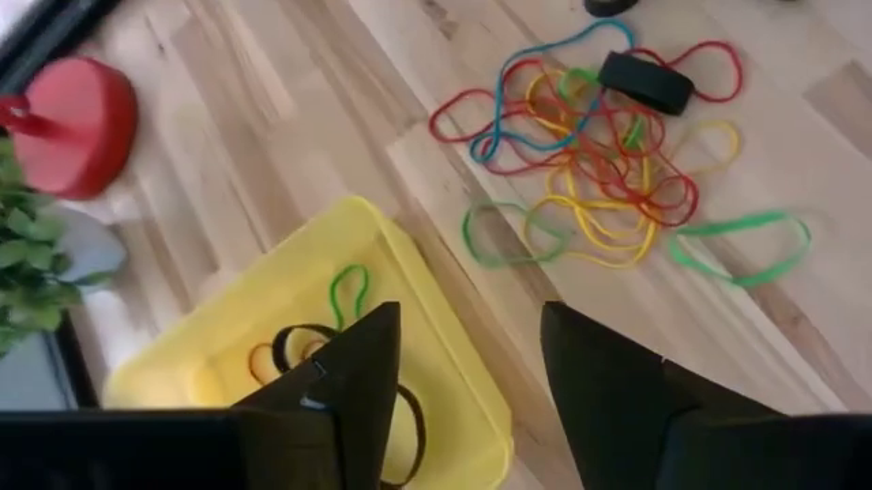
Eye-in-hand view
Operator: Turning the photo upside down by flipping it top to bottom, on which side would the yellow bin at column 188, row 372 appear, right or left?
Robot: left
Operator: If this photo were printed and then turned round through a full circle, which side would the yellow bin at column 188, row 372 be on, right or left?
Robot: left
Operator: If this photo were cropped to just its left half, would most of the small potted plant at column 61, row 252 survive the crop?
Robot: yes
